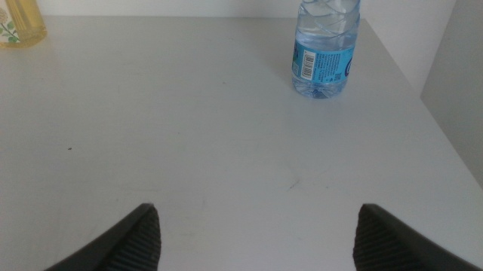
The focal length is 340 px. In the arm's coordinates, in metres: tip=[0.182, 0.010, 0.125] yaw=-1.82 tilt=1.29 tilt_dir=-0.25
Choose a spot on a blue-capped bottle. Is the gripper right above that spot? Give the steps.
Blue-capped bottle: at (329, 17)
Going straight down, the gripper lands: below the image
Error right in the image: about 0.079 m
Error up in the image: about 0.266 m
Image right, in the arm's axes = (cos(yaw), sin(yaw)) = (cos(-1.82), sin(-1.82)) = (-0.247, -0.969)
Image up, in the arm's axes = (-sin(yaw), cos(yaw)) = (0.969, -0.247)
Move = error right * image right + error up * image up = 0.079 * (-0.247, -0.969) + 0.266 * (0.969, -0.247) = (0.238, -0.142) m
Target = tip + move = (0.182, 0.010) + (0.238, -0.142) = (0.420, -0.132) m
Distance to move = sqrt(0.238^2 + (-0.142)^2) = 0.277 m
Lined up (within 0.02 m)? 0.277 >= 0.02, so no
